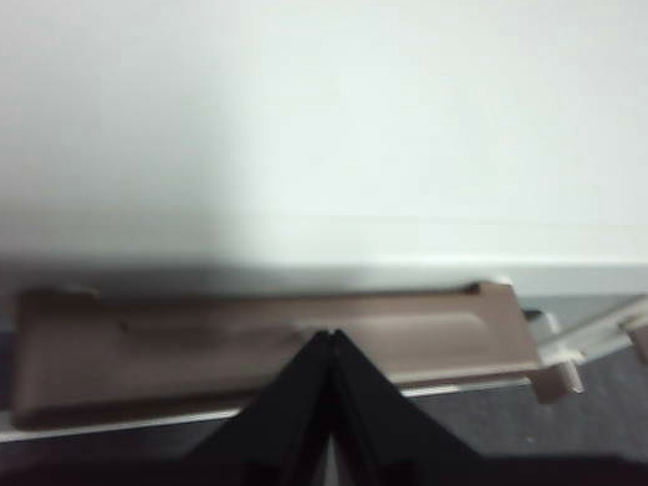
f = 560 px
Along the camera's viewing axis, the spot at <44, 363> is 4.6 in out.
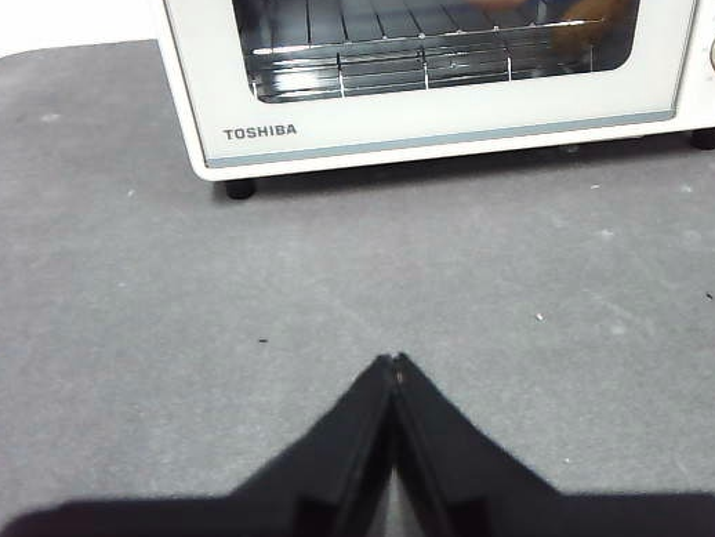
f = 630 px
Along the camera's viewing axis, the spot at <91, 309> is 13.2 in out.
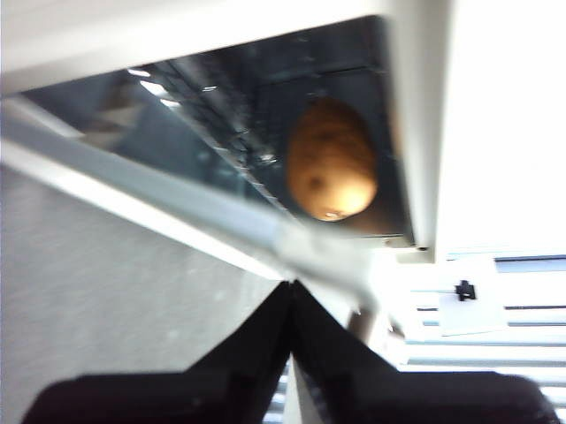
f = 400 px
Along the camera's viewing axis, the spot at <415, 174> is 7.3 in out.
